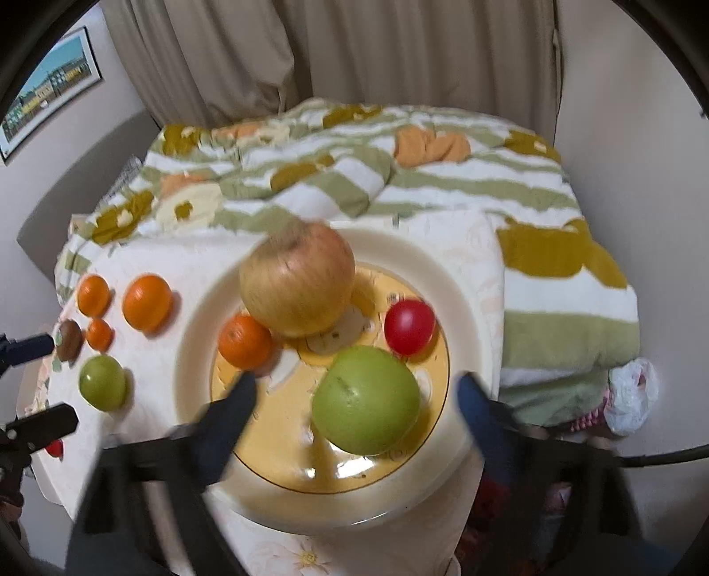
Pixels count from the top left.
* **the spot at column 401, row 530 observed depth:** 4.2 in.
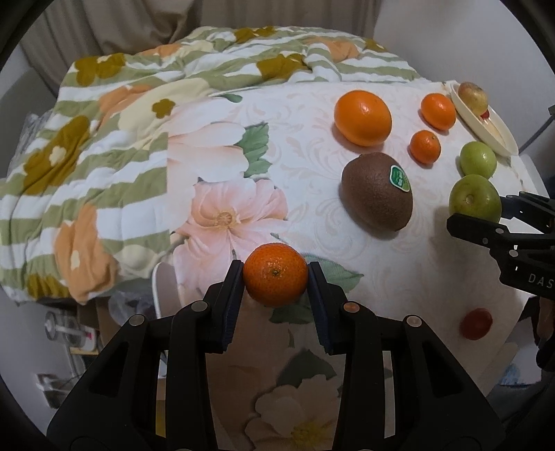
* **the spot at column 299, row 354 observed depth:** 4.6 in.
